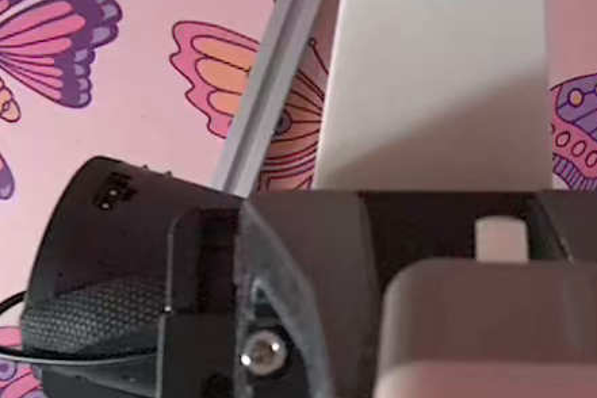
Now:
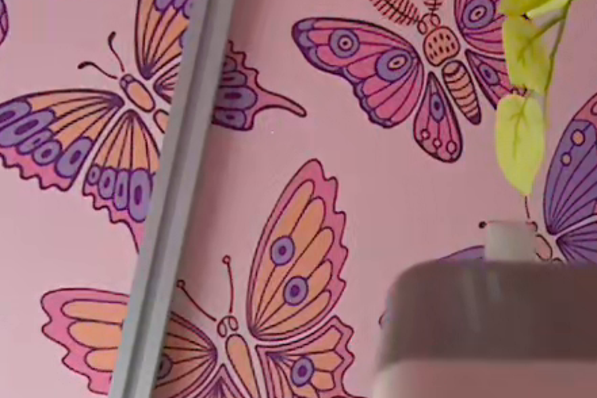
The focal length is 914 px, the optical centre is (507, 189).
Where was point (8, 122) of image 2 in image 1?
out of view
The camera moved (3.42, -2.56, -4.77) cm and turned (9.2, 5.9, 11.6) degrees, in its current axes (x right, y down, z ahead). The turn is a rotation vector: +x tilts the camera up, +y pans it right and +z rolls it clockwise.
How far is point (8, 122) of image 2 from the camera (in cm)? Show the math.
In image 1: out of view, so can't triangulate
Estimated depth ≈ 70.2 cm
